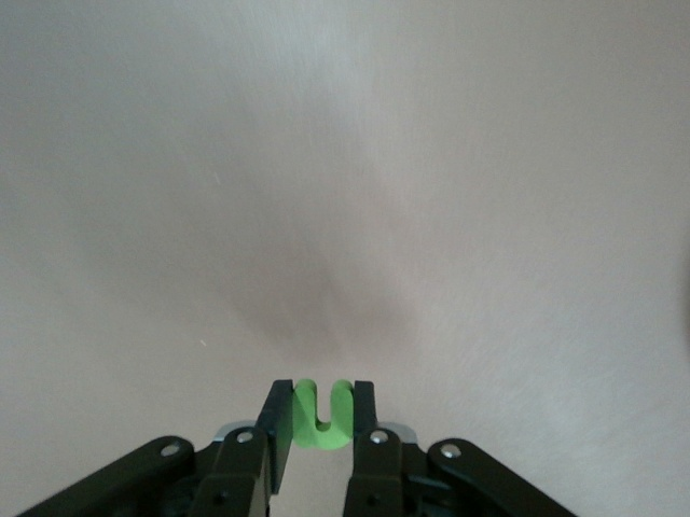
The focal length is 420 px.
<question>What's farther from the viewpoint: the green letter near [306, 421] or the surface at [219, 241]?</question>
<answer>The surface at [219, 241], I'd say.</answer>
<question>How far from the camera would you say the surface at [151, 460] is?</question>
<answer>0.105m from the camera.</answer>
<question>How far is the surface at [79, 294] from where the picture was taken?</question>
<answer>Looks like 0.221m.</answer>
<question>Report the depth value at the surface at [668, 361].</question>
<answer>Approximately 0.195m.</answer>
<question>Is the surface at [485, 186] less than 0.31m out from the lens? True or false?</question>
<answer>true</answer>
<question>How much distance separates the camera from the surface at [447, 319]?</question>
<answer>0.203m or so.</answer>
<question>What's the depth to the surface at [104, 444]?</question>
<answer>Estimated at 0.222m.</answer>
